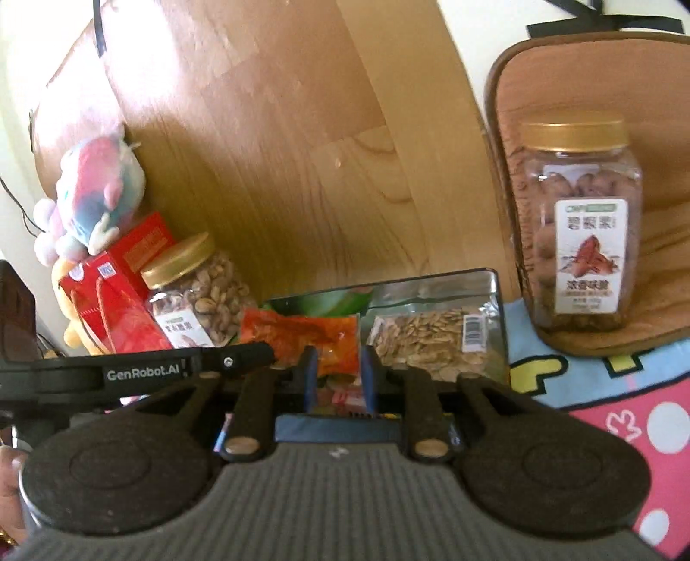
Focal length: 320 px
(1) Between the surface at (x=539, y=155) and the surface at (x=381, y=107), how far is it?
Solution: 0.154 m
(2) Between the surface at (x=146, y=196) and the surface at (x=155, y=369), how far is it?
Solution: 0.378 m
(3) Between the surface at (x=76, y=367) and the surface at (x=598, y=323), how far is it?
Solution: 0.332 m
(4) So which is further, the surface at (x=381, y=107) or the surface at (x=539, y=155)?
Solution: The surface at (x=381, y=107)
